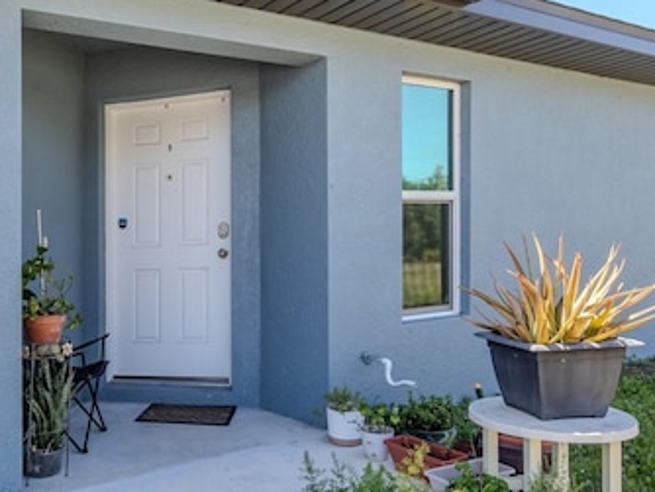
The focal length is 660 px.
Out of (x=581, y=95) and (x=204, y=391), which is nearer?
(x=204, y=391)

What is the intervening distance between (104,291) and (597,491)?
3.47m

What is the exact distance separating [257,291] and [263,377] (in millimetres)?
576

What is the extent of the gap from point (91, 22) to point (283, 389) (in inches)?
90.9

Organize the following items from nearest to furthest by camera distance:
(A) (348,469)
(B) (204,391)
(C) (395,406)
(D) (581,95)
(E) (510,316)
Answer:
(E) (510,316)
(A) (348,469)
(C) (395,406)
(B) (204,391)
(D) (581,95)

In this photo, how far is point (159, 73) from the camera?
15.4 ft

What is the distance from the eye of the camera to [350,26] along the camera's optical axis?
3996mm

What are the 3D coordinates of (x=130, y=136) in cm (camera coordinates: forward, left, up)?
(488, 137, 76)

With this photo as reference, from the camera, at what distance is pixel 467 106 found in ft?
15.2

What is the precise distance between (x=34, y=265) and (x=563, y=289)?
264cm

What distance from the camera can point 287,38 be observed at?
3.78 meters

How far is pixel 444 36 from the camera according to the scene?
4.25 metres

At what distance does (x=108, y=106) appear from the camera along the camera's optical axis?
4.92 metres

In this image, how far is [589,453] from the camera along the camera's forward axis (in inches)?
135

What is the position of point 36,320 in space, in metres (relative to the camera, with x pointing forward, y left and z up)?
(3.29, 1.39, -0.37)

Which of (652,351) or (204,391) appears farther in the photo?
(652,351)

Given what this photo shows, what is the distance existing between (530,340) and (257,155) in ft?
8.29

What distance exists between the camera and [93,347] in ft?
15.8

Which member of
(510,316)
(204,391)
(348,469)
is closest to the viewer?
(510,316)

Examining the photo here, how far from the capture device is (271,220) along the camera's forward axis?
433cm

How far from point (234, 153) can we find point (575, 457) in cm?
284

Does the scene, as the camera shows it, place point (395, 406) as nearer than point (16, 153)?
No

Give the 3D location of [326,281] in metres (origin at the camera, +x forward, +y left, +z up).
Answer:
(3.88, 0.00, -0.21)
